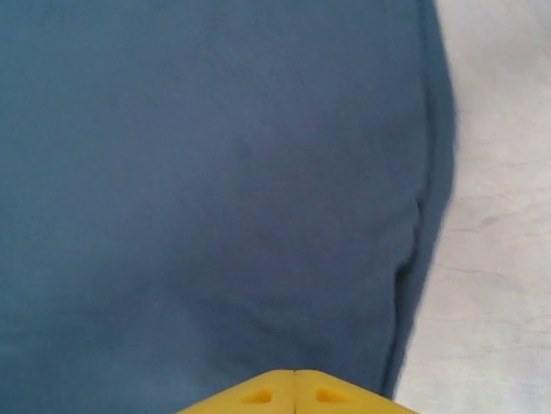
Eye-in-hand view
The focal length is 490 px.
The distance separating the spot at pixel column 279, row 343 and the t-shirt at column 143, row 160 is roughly 0.132 metres.
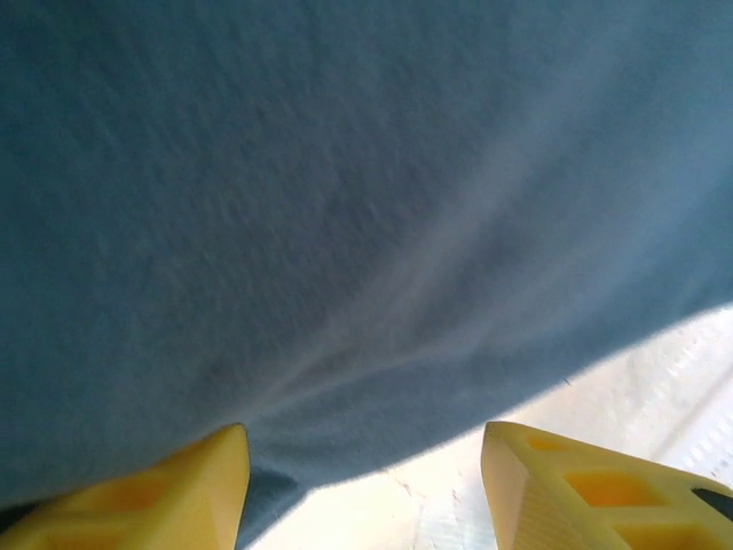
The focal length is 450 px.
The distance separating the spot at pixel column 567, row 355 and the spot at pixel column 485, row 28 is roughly 0.110 metres.
